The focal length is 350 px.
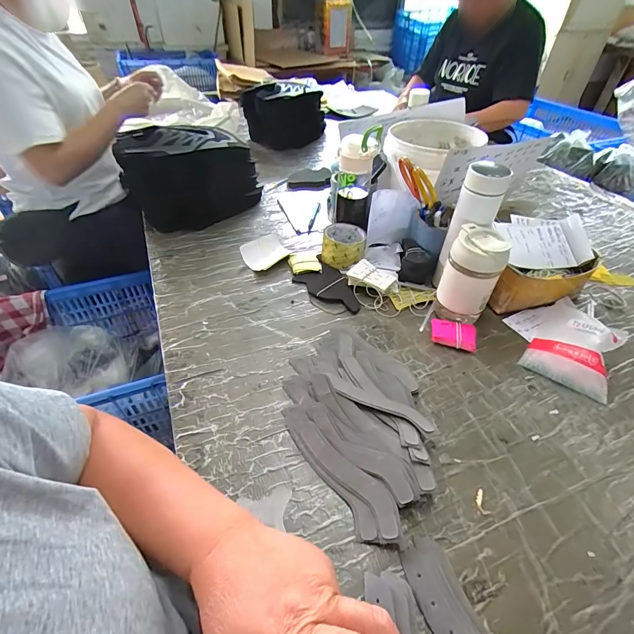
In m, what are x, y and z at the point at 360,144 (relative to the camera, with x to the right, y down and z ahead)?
(0.079, -0.312, 0.627)

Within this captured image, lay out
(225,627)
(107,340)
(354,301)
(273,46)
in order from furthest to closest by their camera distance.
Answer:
1. (273,46)
2. (107,340)
3. (354,301)
4. (225,627)

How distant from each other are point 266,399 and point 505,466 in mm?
317

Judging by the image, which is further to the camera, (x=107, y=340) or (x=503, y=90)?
(x=503, y=90)

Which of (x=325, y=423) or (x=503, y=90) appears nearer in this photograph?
(x=325, y=423)

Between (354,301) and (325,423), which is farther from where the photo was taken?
(354,301)

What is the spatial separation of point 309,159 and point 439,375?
0.912 meters

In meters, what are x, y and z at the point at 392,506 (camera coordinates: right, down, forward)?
(0.081, 0.203, 0.371)

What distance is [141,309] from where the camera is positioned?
3.417 ft

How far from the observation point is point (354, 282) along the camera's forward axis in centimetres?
65.2

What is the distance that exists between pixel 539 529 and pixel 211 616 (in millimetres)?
350

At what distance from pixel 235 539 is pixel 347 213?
61.5 centimetres

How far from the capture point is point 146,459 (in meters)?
0.313

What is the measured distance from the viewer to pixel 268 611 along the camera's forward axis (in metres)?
0.210

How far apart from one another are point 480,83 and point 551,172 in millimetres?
432

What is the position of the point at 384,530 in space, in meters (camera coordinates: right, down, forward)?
(0.070, 0.221, 0.360)

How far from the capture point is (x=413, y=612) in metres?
0.321

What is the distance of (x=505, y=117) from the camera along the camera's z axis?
1.213 meters

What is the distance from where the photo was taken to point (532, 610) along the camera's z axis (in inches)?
12.95

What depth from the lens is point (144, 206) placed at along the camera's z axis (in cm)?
90.3

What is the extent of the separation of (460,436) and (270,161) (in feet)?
3.397

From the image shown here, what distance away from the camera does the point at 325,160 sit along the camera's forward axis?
1154 mm

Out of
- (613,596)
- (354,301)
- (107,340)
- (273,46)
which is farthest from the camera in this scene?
(273,46)
